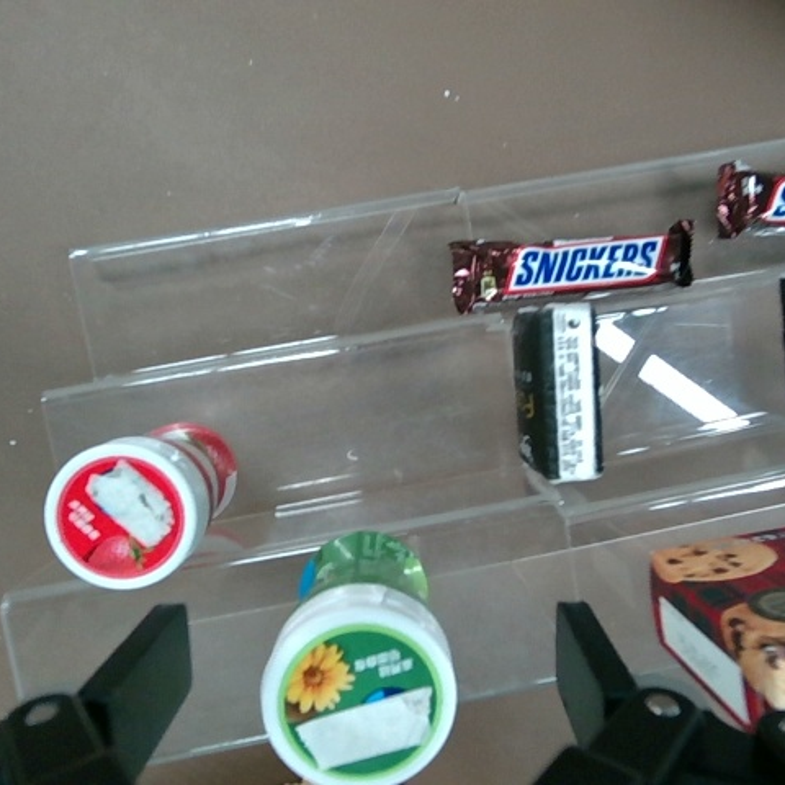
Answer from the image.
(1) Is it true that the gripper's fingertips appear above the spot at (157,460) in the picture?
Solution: no
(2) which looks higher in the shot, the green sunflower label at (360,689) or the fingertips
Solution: the fingertips
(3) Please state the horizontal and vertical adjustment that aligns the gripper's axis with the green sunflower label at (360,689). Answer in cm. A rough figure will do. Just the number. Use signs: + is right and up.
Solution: (-1, -3)
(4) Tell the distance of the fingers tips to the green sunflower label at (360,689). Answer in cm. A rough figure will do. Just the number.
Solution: 3
